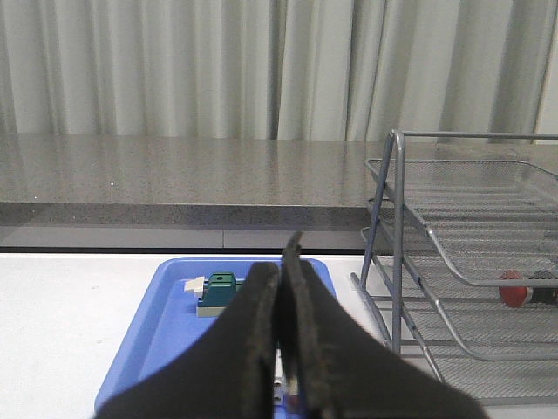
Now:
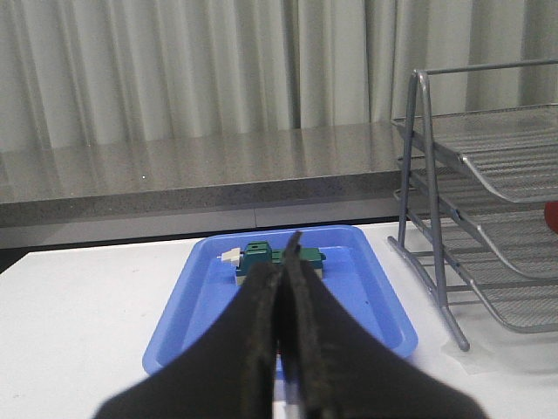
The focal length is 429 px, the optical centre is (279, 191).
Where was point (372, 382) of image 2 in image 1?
on the gripper
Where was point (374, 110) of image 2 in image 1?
[351, 130]
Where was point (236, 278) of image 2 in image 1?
[198, 310]
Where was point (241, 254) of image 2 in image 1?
[206, 284]
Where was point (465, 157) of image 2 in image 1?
[431, 230]
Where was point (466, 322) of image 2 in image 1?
hidden
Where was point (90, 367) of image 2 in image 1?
[41, 400]
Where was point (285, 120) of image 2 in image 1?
[263, 128]
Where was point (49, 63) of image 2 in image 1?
[21, 44]
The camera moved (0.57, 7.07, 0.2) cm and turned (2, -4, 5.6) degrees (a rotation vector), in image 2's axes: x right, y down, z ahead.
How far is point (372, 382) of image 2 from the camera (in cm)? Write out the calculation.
Same point in image 1: it moves with the camera, so can't triangulate
Depth by eye ≈ 5.9 cm
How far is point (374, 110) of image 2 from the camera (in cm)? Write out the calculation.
Same point in image 1: (351, 130)
Lens distortion: small
Without the rotation = (351, 130) rotated by (-2, 4, -5.6) degrees = (376, 136)
Disparity in y = 136 − 110 = 26 px
Pixels from centre = 136 − 191 = -55 px
Depth = (focal length × move down − pixels from centre × move ahead) ÷ disparity = (429 × 7.07 − (-55) × 0.2) ÷ 26 = (3033.03 − (-11)) ÷ 26 = 3044.03 ÷ 26 = 117.1 cm
